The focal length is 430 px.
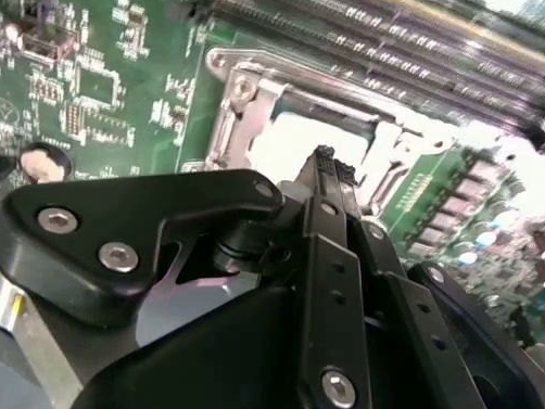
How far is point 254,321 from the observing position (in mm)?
77

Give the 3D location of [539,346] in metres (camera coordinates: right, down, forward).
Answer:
(0.138, 0.074, 0.215)

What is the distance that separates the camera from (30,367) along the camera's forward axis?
80 millimetres

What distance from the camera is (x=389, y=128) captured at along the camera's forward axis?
0.555ft

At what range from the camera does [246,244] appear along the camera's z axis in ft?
0.36

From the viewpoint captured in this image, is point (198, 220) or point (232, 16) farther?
point (232, 16)

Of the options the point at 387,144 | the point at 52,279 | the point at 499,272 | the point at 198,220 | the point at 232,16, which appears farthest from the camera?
the point at 499,272

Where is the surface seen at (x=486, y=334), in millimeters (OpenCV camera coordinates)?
(51, 31, 99)

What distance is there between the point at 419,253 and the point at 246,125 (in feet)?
0.36

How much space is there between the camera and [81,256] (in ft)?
0.23

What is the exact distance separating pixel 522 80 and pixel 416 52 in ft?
0.13

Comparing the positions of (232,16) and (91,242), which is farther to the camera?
(232,16)

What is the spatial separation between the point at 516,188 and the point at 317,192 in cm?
10.2

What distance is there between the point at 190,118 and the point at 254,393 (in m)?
0.14

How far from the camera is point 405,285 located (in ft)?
0.31

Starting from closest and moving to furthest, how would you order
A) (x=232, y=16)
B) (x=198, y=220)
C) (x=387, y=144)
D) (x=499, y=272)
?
(x=198, y=220)
(x=232, y=16)
(x=387, y=144)
(x=499, y=272)

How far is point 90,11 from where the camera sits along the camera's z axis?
160 millimetres

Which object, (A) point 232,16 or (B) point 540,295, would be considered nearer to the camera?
(A) point 232,16

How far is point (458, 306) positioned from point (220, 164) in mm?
117

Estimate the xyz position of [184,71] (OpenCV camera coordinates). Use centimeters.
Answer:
(-3.4, -5.2, 17.0)

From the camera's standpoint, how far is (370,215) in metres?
0.20

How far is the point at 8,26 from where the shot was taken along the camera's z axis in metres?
0.15

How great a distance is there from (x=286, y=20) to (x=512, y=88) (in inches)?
3.41
